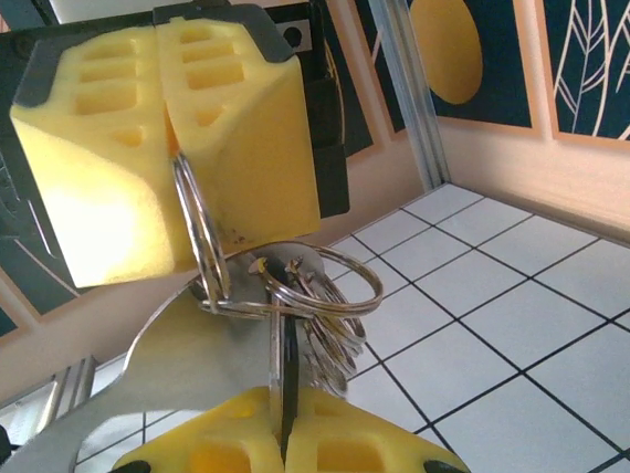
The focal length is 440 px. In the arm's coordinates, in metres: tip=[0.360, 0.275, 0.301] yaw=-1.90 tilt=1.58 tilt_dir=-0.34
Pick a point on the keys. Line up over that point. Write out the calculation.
Keys: pixel (284, 366)
Going straight down, the gripper lands at: (285, 415)
Offset right in the picture ~ 0.006 m
Offset up in the picture ~ -0.006 m, after correcting for the viewing angle (in raw pixels, the point is above the landing spot)
Picture right, in the arm's axes = (cos(yaw), sin(yaw)) = (cos(-1.90), sin(-1.90)) = (-0.323, -0.946)
Picture up, in the arm's axes = (-sin(yaw), cos(yaw)) = (0.946, -0.323)
Move = offset right * picture right + offset up * picture up = 0.006 * (-0.323, -0.946) + (-0.006) * (0.946, -0.323) = (-0.008, -0.004) m
New position = tip + move = (0.360, 0.275) + (-0.008, -0.004) = (0.352, 0.271) m
Distance to move = sqrt((-0.008)**2 + (-0.004)**2) = 0.009 m
Lined up already (within 0.02 m)? 0.009 < 0.02, so yes
